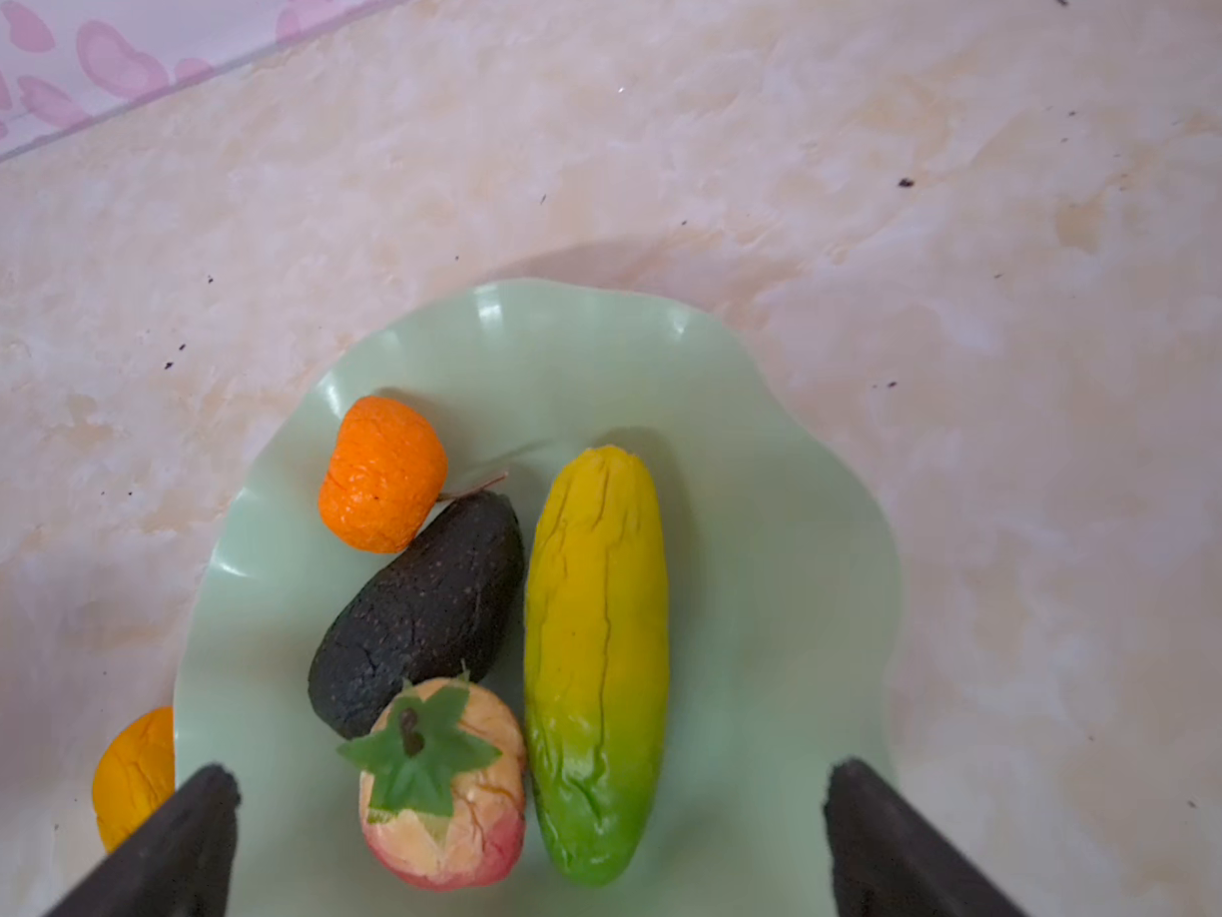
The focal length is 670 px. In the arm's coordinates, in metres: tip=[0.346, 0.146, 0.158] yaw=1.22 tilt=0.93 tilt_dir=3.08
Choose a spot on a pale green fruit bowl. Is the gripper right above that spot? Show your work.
Pale green fruit bowl: pixel (766, 545)
Spot straight below the gripper: (659, 764)
Offset right in the picture ≈ 0.037 m
Offset up in the picture ≈ 0.056 m
Picture right, in the arm's axes = (cos(yaw), sin(yaw)) = (cos(1.22), sin(1.22)) = (0.344, 0.939)
Picture up, in the arm's axes = (-sin(yaw), cos(yaw)) = (-0.939, 0.344)
Move = offset right × picture right + offset up × picture up = 0.037 × (0.344, 0.939) + 0.056 × (-0.939, 0.344) = (-0.040, 0.054) m
Target = tip + move = (0.346, 0.146) + (-0.040, 0.054) = (0.306, 0.200) m
Length of the move = √((-0.040)² + 0.054²) = 0.067 m
Lined up (within 0.02 m)? 0.067 ≥ 0.02, so no
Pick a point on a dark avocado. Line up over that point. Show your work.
Dark avocado: pixel (421, 613)
Spot straight below the gripper: (659, 764)
Offset right in the picture ≈ -0.071 m
Offset up in the picture ≈ 0.041 m
Picture right, in the arm's axes = (cos(yaw), sin(yaw)) = (cos(1.22), sin(1.22)) = (0.344, 0.939)
Picture up, in the arm's axes = (-sin(yaw), cos(yaw)) = (-0.939, 0.344)
Move = offset right × picture right + offset up × picture up = -0.071 × (0.344, 0.939) + 0.041 × (-0.939, 0.344) = (-0.063, -0.053) m
Target = tip + move = (0.346, 0.146) + (-0.063, -0.053) = (0.283, 0.093) m
Length of the move = √((-0.063)² + (-0.053)²) = 0.082 m
Lined up to begin with (within 0.02 m)? 0.082 ≥ 0.02, so no
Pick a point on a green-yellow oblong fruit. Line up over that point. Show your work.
Green-yellow oblong fruit: pixel (596, 658)
Spot straight below the gripper: (659, 764)
Offset right in the picture ≈ -0.014 m
Offset up in the picture ≈ 0.026 m
Picture right, in the arm's axes = (cos(yaw), sin(yaw)) = (cos(1.22), sin(1.22)) = (0.344, 0.939)
Picture up, in the arm's axes = (-sin(yaw), cos(yaw)) = (-0.939, 0.344)
Move = offset right × picture right + offset up × picture up = -0.014 × (0.344, 0.939) + 0.026 × (-0.939, 0.344) = (-0.029, -0.004) m
Target = tip + move = (0.346, 0.146) + (-0.029, -0.004) = (0.317, 0.142) m
Length of the move = √((-0.029)² + (-0.004)²) = 0.029 m
Lined up to begin with (within 0.02 m)? 0.029 ≥ 0.02, so no
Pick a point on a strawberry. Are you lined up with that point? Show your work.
Strawberry: pixel (448, 793)
Spot straight below the gripper: (659, 764)
Offset right in the picture ≈ -0.051 m
Offset up in the picture ≈ -0.006 m
Picture right, in the arm's axes = (cos(yaw), sin(yaw)) = (cos(1.22), sin(1.22)) = (0.344, 0.939)
Picture up, in the arm's axes = (-sin(yaw), cos(yaw)) = (-0.939, 0.344)
Move = offset right × picture right + offset up × picture up = -0.051 × (0.344, 0.939) + (-0.006) × (-0.939, 0.344) = (-0.012, -0.050) m
Target = tip + move = (0.346, 0.146) + (-0.012, -0.050) = (0.334, 0.096) m
Length of the move = √((-0.012)² + (-0.050)²) = 0.051 m
Lined up (within 0.02 m)? 0.051 ≥ 0.02, so no
